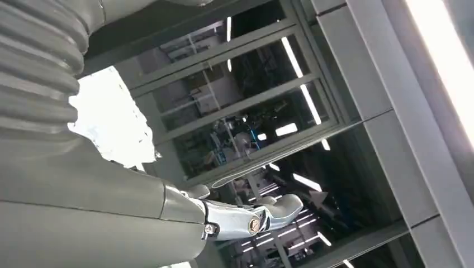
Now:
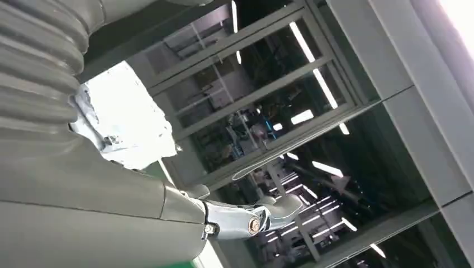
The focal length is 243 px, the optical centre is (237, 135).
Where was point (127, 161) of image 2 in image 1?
hidden
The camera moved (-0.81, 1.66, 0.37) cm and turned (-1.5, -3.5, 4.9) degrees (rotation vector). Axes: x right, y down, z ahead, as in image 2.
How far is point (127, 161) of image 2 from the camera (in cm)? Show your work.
In image 1: hidden, so can't triangulate
Depth by eye ≈ 46.8 cm
